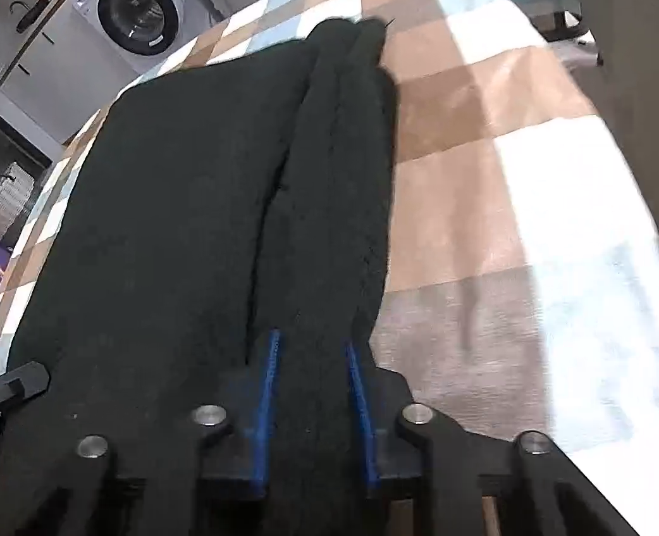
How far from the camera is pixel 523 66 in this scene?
0.532 feet

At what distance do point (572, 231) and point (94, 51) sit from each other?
8.633 ft

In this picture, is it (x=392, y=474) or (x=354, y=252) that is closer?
(x=392, y=474)

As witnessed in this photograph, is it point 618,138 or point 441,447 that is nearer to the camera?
point 441,447

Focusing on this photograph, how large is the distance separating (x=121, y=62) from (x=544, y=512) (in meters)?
2.62

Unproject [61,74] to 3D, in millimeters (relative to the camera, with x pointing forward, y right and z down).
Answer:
(1907, -1804, -1295)

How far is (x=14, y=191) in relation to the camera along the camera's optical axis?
116.4cm

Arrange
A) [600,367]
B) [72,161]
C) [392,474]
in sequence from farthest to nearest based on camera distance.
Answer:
[72,161] → [600,367] → [392,474]

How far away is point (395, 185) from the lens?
16.7cm

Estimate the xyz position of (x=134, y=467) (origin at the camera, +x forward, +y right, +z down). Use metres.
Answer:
(0.063, -0.038, 0.041)

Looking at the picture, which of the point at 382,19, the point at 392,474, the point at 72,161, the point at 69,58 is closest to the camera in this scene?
the point at 392,474

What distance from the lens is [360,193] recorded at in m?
0.17

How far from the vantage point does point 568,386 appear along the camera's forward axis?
98 millimetres

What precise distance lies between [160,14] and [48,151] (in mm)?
1608

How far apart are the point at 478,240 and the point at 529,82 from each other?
0.304 ft

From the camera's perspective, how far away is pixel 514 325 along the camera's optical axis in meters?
0.12

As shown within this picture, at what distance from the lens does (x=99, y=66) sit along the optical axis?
1.90 m

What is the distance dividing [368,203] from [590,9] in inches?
34.80

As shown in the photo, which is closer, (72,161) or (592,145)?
(592,145)

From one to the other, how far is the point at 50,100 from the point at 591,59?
3.09 metres

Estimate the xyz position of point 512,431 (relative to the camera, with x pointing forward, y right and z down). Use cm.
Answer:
(10.1, 5.6, 5.0)

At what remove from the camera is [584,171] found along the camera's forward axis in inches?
4.87

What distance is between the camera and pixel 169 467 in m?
0.06
